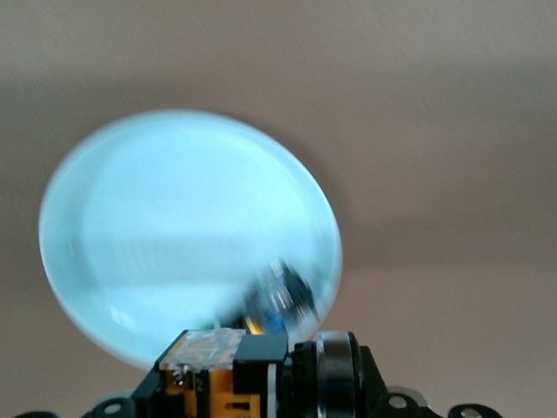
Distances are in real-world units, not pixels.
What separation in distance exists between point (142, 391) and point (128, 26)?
0.599ft

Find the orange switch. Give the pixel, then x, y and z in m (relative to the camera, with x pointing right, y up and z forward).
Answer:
[222, 407], at (-0.017, -0.062, 0.116)

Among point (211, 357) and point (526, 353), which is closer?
point (211, 357)

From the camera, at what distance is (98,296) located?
0.264 metres

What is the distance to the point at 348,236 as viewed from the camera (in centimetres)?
26.1

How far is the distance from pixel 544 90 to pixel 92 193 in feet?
0.942

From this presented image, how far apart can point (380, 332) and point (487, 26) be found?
220 mm

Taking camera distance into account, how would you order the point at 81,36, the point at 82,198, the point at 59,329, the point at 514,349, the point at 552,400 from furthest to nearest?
the point at 552,400
the point at 514,349
the point at 59,329
the point at 82,198
the point at 81,36

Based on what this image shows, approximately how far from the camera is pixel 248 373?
11.6 centimetres

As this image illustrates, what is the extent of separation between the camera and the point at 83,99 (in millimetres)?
222

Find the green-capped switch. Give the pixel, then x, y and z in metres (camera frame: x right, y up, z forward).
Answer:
(284, 296), at (0.004, -0.056, 0.243)

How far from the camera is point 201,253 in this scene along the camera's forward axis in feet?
0.848

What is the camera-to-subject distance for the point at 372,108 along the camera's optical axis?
0.230 metres

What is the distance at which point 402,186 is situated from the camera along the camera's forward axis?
0.249 meters

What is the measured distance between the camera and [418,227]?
0.856 feet

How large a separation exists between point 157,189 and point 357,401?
17.4 cm

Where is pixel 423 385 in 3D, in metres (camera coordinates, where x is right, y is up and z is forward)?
(0.125, -0.152, 0.318)

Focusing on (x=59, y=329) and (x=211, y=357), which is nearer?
(x=211, y=357)

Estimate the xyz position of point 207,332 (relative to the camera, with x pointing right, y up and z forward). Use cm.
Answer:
(-2.7, -4.7, 14.6)

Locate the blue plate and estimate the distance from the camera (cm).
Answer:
(163, 234), 25.2 cm
